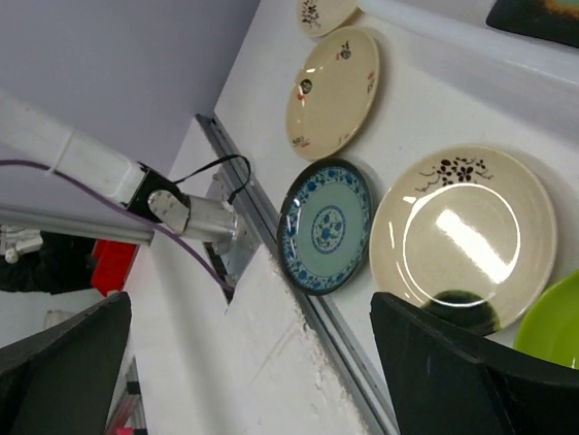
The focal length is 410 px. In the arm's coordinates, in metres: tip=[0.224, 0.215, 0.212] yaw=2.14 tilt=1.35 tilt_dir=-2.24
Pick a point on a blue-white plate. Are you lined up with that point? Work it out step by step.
Blue-white plate: at (327, 225)
Where the gripper would land if it went straight down: (522, 328)
Gap right in the image: about -0.178 m
Gap up in the image: about 0.130 m
Image right, in the arm's axes = (cos(yaw), sin(yaw)) = (cos(2.14), sin(2.14)) = (-0.539, 0.842)
Image up, in the arm's axes = (-sin(yaw), cos(yaw)) = (-0.842, -0.539)
Move = gap right * image right + gap up * image up = -0.178 * (-0.539, 0.842) + 0.130 * (-0.842, -0.539) = (-0.014, -0.220) m
New position = tip + move = (0.224, 0.215) + (-0.014, -0.220) = (0.210, -0.005) m
Length of the move = sqrt((-0.014)^2 + (-0.220)^2) = 0.220 m
Lined up (within 0.02 m)? 0.220 >= 0.02, so no
